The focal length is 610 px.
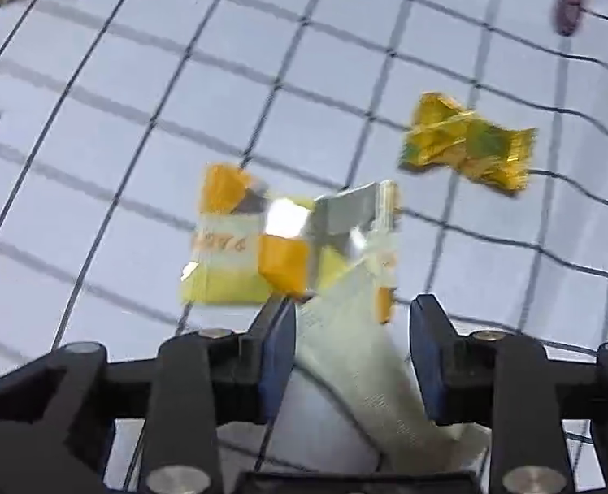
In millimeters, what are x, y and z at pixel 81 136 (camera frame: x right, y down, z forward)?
(-90, -42, 231)

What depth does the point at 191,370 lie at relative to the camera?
0.086m

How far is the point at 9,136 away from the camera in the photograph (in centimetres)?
22.7

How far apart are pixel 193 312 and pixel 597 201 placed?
0.582 feet

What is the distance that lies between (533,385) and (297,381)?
14.3cm

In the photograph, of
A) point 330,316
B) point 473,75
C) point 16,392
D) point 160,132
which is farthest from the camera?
point 473,75

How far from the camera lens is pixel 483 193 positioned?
0.794 feet

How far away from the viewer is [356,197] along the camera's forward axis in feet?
0.724

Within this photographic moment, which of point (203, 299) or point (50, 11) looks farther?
point (50, 11)

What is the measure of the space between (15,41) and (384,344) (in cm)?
20.2

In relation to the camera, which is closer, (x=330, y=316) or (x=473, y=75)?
(x=330, y=316)

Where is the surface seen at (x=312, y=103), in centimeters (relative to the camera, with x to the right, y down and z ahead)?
(0.3, -5.9, 24.6)

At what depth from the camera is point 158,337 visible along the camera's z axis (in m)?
0.213

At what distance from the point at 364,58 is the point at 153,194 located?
10.8 centimetres

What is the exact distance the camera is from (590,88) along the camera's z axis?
259 mm

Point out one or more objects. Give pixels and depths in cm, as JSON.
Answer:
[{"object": "gold candy", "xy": [464, 144], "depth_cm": 23.0}, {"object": "torn yellow wrapper", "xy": [247, 253], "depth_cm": 21.7}]

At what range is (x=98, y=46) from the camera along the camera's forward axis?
0.242 m

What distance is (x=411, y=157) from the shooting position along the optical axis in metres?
0.235
